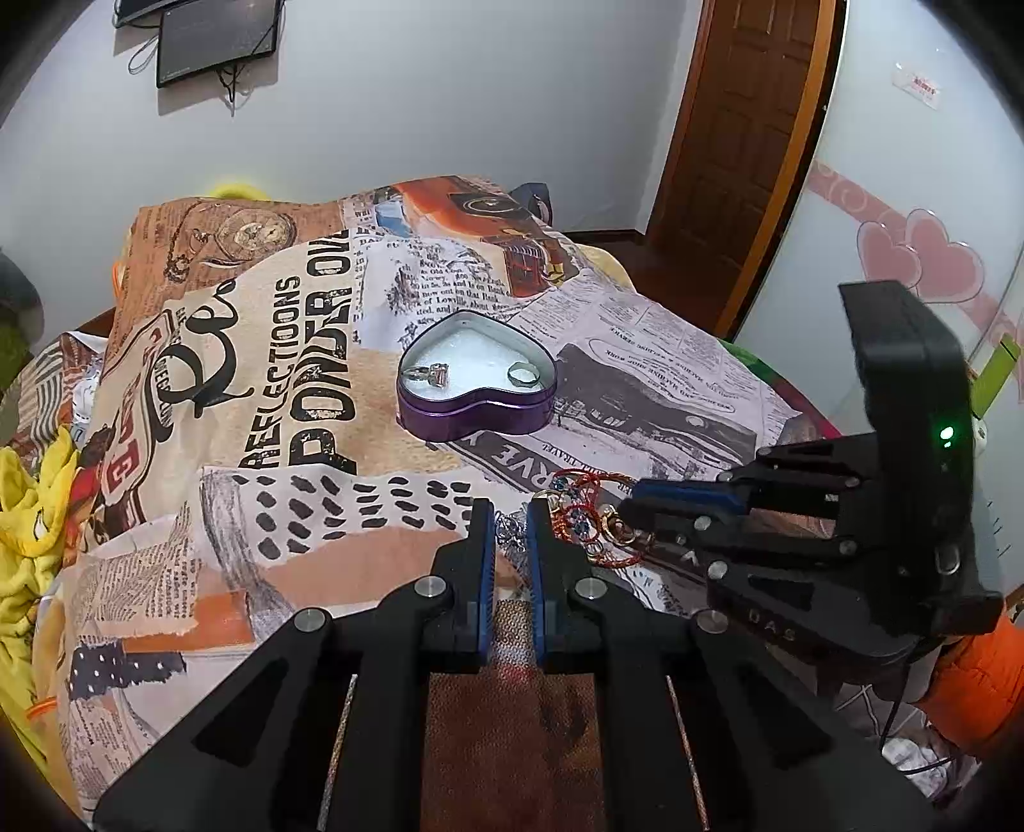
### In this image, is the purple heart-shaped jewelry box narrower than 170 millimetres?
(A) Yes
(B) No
A

